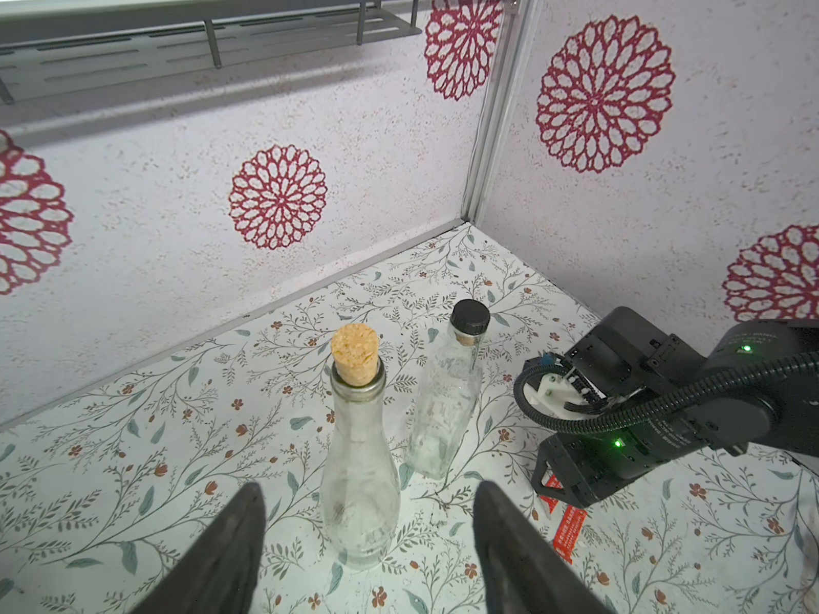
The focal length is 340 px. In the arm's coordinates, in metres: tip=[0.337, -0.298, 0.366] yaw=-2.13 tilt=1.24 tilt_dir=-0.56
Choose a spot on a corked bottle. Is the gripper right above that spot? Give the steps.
Corked bottle: pixel (358, 491)
Where the gripper would land: (371, 612)
Gap right in the image ≈ -0.010 m
Gap up in the image ≈ 0.048 m
Image right, in the arm's axes = (cos(yaw), sin(yaw)) = (cos(-2.13), sin(-2.13)) = (-0.531, -0.848)
Image up, in the arm's axes = (-sin(yaw), cos(yaw)) = (0.848, -0.531)
Move = gap right * image right + gap up * image up = -0.010 * (-0.531, -0.848) + 0.048 * (0.848, -0.531) = (0.046, -0.017) m
Target = tip + move = (0.337, -0.298) + (0.046, -0.017) = (0.383, -0.315) m
Distance to move = sqrt(0.046^2 + (-0.017)^2) = 0.049 m
Lined up (within 0.02 m)? 0.049 >= 0.02, so no
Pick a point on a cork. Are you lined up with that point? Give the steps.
Cork: pixel (354, 340)
Where the gripper would land: (371, 612)
Gap right in the image ≈ -0.009 m
Gap up in the image ≈ 0.067 m
Image right, in the arm's axes = (cos(yaw), sin(yaw)) = (cos(-2.13), sin(-2.13)) = (-0.531, -0.848)
Image up, in the arm's axes = (-sin(yaw), cos(yaw)) = (0.848, -0.531)
Move = gap right * image right + gap up * image up = -0.009 * (-0.531, -0.848) + 0.067 * (0.848, -0.531) = (0.062, -0.028) m
Target = tip + move = (0.337, -0.298) + (0.062, -0.028) = (0.399, -0.326) m
Distance to move = sqrt(0.062^2 + (-0.028)^2) = 0.068 m
Lined up (within 0.02 m)? 0.068 >= 0.02, so no
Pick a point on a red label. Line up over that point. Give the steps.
Red label: pixel (566, 535)
Where the gripper would land: (371, 612)
Gap right in the image ≈ 0.225 m
Gap up in the image ≈ 0.063 m
Image right, in the arm's axes = (cos(yaw), sin(yaw)) = (cos(-2.13), sin(-2.13)) = (-0.531, -0.848)
Image up, in the arm's axes = (-sin(yaw), cos(yaw)) = (0.848, -0.531)
Move = gap right * image right + gap up * image up = 0.225 * (-0.531, -0.848) + 0.063 * (0.848, -0.531) = (-0.066, -0.224) m
Target = tip + move = (0.337, -0.298) + (-0.066, -0.224) = (0.271, -0.522) m
Distance to move = sqrt((-0.066)^2 + (-0.224)^2) = 0.234 m
Lined up already (within 0.02 m)? 0.234 >= 0.02, so no
